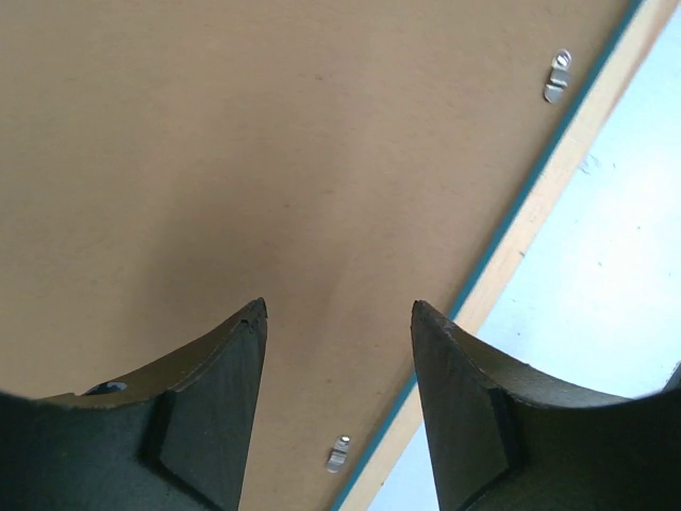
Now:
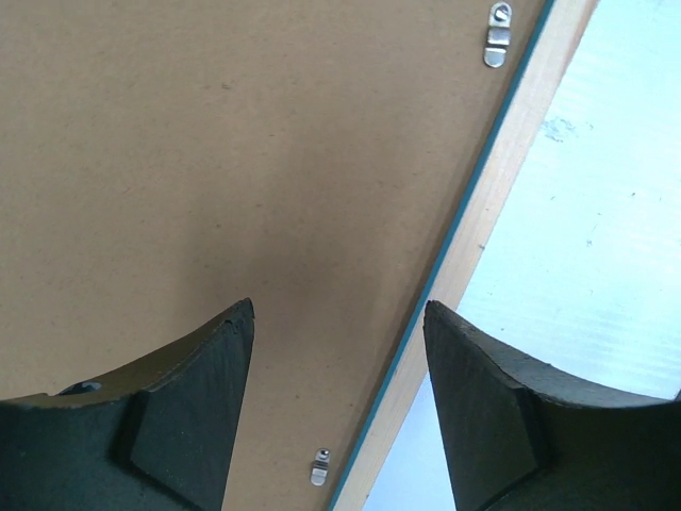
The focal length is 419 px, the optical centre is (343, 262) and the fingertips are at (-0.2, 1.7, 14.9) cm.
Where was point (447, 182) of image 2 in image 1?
[498, 194]
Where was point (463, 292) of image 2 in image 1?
[500, 293]
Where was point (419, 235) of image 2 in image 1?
[466, 238]
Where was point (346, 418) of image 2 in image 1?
[371, 406]
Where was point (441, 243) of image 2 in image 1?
[485, 247]
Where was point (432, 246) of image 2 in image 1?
[476, 249]
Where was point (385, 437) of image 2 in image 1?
[408, 426]
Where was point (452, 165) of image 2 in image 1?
[505, 179]
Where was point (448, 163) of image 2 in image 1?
[502, 177]
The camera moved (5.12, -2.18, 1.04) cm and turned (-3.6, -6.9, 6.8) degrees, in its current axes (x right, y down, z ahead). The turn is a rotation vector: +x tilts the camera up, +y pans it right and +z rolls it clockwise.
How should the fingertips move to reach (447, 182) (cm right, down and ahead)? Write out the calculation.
In image 1: (498, 194)
Lens distortion: small
Without the rotation = (498, 194) rotated by (3.6, 6.9, -6.8) degrees = (549, 140)
Disparity in x = 549 − 447 = 102 px
Pixels from centre = 549 − 343 = 206 px
Depth = (focal length × move right − pixels from centre × move ahead) ÷ disparity = (419 × 5.12 − 206 × 1.04) ÷ 102 = (2145.28 − 214.24) ÷ 102 = 1931.04 ÷ 102 = 18.9 cm
Right of the camera = (x − centre x) × depth ÷ focal length = (447 − 343) × 18.9 ÷ 419 = 4.7 cm
Down from the camera = (y − centre y) × depth ÷ focal length = (182 − 262) × 18.9 ÷ 419 = -3.6 cm
Offset = (right, down, depth) − fingertips = (4.7, -3.6, 18.9) − (-0.2, 1.7, 14.9) = (4.9, -5.3, 4.0) cm
Would the fingertips close on that exact spot? no
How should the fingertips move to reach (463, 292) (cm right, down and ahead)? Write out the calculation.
In image 1: (500, 293)
Lens distortion: small
Without the rotation = (500, 293) rotated by (3.6, 6.9, -6.8) degrees = (561, 245)
Disparity in x = 561 − 463 = 98 px
Pixels from centre = 561 − 343 = 218 px
Depth = (focal length × move right − pixels from centre × move ahead) ÷ disparity = (419 × 5.12 − 218 × 1.04) ÷ 98 = (2145.28 − 226.72) ÷ 98 = 1918.56 ÷ 98 = 19.6 cm
Right of the camera = (x − centre x) × depth ÷ focal length = (463 − 343) × 19.6 ÷ 419 = 5.6 cm
Down from the camera = (y − centre y) × depth ÷ focal length = (292 − 262) × 19.6 ÷ 419 = 1.4 cm
Offset = (right, down, depth) − fingertips = (5.6, 1.4, 19.6) − (-0.2, 1.7, 14.9) = (5.8, -0.3, 4.7) cm
Would the fingertips close on that exact spot? no
